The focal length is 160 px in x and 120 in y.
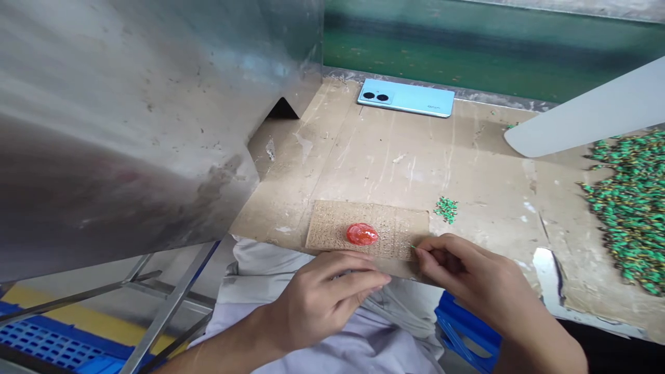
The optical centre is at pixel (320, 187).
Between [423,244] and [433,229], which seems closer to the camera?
[423,244]

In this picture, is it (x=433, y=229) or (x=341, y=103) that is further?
(x=341, y=103)

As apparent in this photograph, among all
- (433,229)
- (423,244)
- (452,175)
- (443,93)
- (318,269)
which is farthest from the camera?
(443,93)

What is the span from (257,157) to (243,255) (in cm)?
25.2

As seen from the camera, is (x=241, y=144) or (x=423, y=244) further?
(x=423, y=244)

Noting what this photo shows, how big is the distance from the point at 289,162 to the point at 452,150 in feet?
0.873

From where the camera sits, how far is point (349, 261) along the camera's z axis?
0.172m

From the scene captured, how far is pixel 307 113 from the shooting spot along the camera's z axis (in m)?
0.288

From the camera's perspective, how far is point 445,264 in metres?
0.196

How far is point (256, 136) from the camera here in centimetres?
27.4

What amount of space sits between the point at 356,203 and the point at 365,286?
0.124 m

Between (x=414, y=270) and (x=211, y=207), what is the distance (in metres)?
0.263

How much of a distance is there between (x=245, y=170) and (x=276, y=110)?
0.174 meters

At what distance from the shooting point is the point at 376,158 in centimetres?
26.0

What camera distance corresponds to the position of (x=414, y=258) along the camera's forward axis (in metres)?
0.211

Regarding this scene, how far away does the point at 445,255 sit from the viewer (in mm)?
200

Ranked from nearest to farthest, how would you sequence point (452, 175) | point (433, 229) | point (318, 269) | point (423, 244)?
point (318, 269) < point (423, 244) < point (433, 229) < point (452, 175)

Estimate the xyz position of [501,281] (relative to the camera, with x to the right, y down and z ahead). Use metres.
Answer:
(0.158, 0.109, 0.142)

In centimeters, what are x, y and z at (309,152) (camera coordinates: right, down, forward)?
(-2.0, -7.6, 26.2)

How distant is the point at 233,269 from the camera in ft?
1.112

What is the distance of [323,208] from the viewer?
229mm

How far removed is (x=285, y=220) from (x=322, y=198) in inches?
2.64

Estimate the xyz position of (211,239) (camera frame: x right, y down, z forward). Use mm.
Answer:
(-134, 82, 197)
